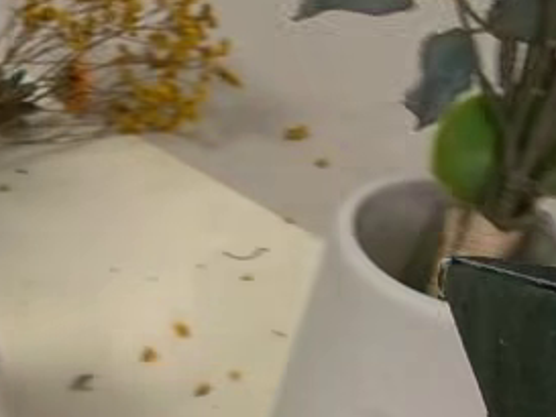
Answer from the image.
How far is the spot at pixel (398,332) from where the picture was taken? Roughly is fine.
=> Around 188 mm.
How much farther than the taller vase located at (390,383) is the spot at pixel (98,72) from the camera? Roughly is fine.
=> Around 323 mm.
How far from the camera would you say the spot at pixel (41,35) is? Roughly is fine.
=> Around 492 mm.
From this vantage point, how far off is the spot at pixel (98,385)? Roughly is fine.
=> Around 332 mm.
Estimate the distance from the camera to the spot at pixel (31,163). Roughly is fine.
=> Around 456 mm.
